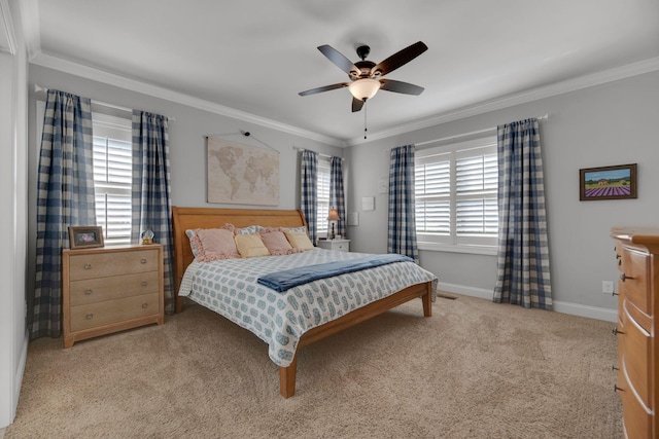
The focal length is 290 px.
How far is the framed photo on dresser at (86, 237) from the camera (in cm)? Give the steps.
Edge pixels: (69, 238), (103, 236)
True size ≈ 32.3 cm
Apparent size = √((103 − 69)² + (238 − 236)²) = 34 px
Depth = focal length × true size / apparent size = 290 × 32.3 / 34 = 275.5 cm
